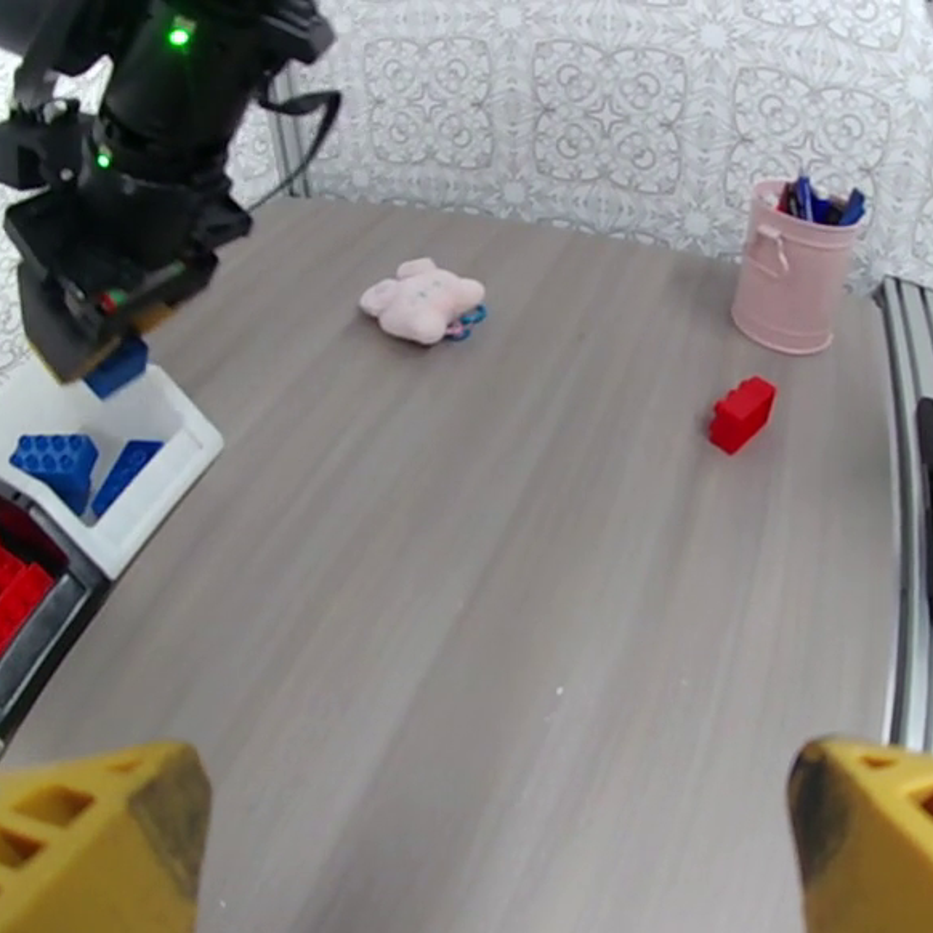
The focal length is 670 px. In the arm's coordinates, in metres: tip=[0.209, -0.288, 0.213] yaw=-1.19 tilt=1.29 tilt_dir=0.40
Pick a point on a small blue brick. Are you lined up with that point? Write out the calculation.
Small blue brick: at (122, 367)
Going straight down, the gripper lands at: (514, 930)
Offset right in the picture ≈ -0.176 m
Offset up in the picture ≈ 0.202 m
Picture right, in the arm's axes = (cos(yaw), sin(yaw)) = (cos(-1.19), sin(-1.19)) = (0.372, -0.928)
Picture up, in the arm's axes = (-sin(yaw), cos(yaw)) = (0.928, 0.372)
Move = offset right · picture right + offset up · picture up = -0.176 · (0.372, -0.928) + 0.202 · (0.928, 0.372) = (0.122, 0.238) m
New position = tip + move = (0.209, -0.288) + (0.122, 0.238) = (0.331, -0.050) m
Distance to move = √(0.122² + 0.238²) = 0.267 m
Lined up (within 0.02 m)? 0.267 ≥ 0.02, so no
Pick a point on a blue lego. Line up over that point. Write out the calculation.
Blue lego: at (55, 459)
Going straight down, the gripper lands at: (514, 930)
Offset right in the picture ≈ -0.284 m
Offset up in the picture ≈ 0.232 m
Picture right, in the arm's axes = (cos(yaw), sin(yaw)) = (cos(-1.19), sin(-1.19)) = (0.372, -0.928)
Picture up, in the arm's axes = (-sin(yaw), cos(yaw)) = (0.928, 0.372)
Move = offset right · picture right + offset up · picture up = -0.284 · (0.372, -0.928) + 0.232 · (0.928, 0.372) = (0.110, 0.350) m
New position = tip + move = (0.209, -0.288) + (0.110, 0.350) = (0.319, 0.062) m
Distance to move = √(0.110² + 0.350²) = 0.367 m
Lined up to begin with (within 0.02 m)? 0.367 ≥ 0.02, so no
